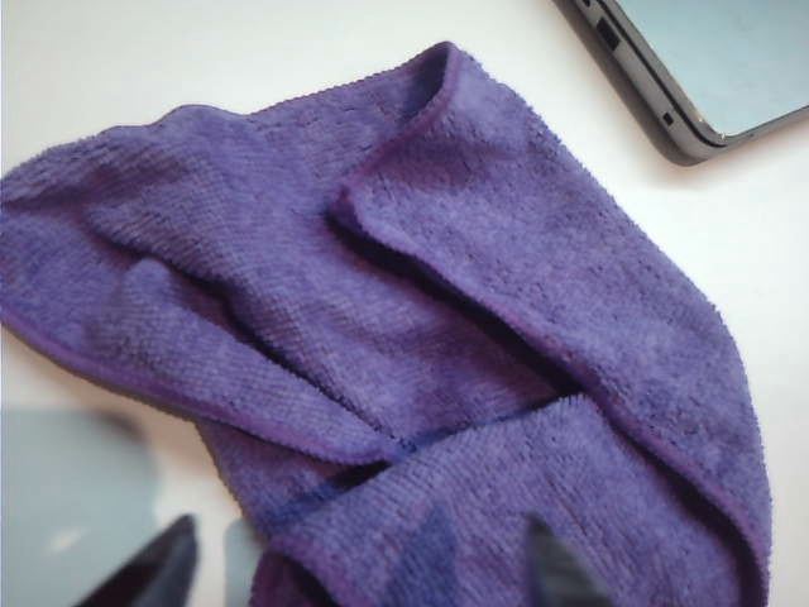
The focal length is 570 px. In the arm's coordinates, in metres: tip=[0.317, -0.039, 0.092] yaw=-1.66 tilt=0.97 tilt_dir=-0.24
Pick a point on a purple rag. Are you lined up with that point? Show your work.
Purple rag: pixel (417, 355)
Where the gripper would land if it went straight down: (343, 542)
Gap right in the picture: about 0.022 m
Gap up in the picture: about 0.053 m
Picture right, in the arm's axes = (cos(yaw), sin(yaw)) = (cos(-1.66), sin(-1.66)) = (-0.089, -0.996)
Picture up, in the arm's axes = (-sin(yaw), cos(yaw)) = (0.996, -0.089)
Move = gap right * picture right + gap up * picture up = 0.022 * (-0.089, -0.996) + 0.053 * (0.996, -0.089) = (0.051, -0.027) m
New position = tip + move = (0.317, -0.039) + (0.051, -0.027) = (0.368, -0.066) m
Length of the move = sqrt(0.051^2 + (-0.027)^2) = 0.058 m
Lined up (within 0.02 m)? 0.058 >= 0.02, so no
